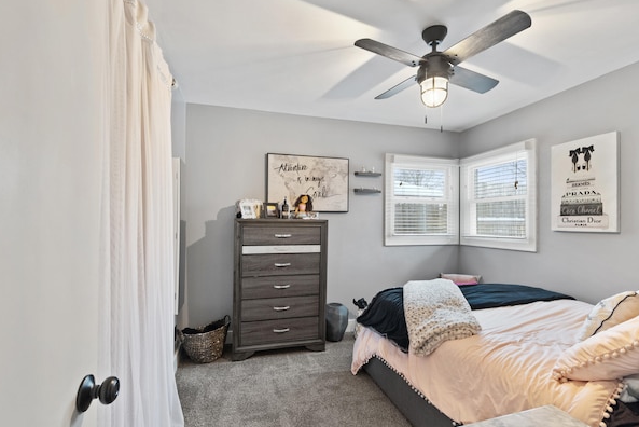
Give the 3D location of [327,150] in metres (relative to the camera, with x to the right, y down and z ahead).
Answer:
(0.09, -0.73, 3.89)

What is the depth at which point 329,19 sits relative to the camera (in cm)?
202

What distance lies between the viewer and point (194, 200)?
3.50 m

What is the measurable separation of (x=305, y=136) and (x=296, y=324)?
2.03 meters

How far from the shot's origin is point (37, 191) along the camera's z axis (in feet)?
1.76

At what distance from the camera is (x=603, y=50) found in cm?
230

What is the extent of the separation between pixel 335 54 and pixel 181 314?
2761mm

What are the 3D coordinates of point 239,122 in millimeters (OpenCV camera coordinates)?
(-849, -973, 3646)

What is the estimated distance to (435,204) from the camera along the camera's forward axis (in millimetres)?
4300

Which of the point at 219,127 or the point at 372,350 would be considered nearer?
the point at 372,350

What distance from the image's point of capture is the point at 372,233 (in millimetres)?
4011

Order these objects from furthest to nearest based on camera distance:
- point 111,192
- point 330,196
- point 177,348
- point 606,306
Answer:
1. point 330,196
2. point 177,348
3. point 606,306
4. point 111,192

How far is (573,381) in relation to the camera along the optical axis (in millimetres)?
1334

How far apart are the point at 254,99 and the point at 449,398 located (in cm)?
298

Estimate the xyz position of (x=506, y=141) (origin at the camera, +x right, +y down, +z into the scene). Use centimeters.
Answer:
(205, -78, 362)

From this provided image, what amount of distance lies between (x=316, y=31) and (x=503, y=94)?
2015 mm

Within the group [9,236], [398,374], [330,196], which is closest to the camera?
[9,236]

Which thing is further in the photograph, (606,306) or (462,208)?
(462,208)

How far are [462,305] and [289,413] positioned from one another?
137 centimetres

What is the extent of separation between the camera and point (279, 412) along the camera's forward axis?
7.43ft

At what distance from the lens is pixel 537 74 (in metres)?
2.69

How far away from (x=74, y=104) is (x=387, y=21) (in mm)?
1855

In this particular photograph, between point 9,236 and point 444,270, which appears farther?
point 444,270
